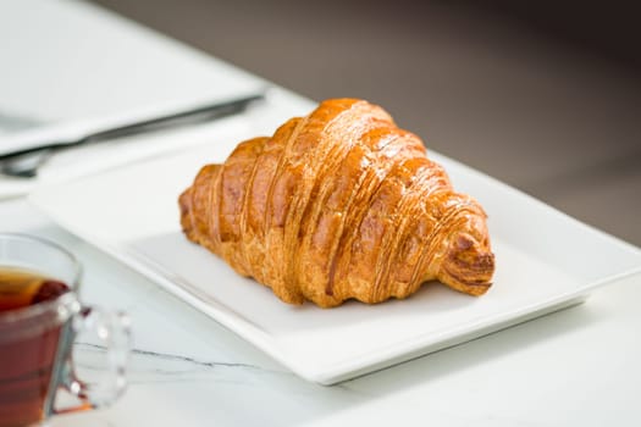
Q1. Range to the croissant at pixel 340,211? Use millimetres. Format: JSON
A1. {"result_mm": 818}

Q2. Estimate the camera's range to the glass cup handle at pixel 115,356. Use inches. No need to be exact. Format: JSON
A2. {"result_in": 28}

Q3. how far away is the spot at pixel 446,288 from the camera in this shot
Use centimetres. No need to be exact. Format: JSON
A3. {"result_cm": 84}

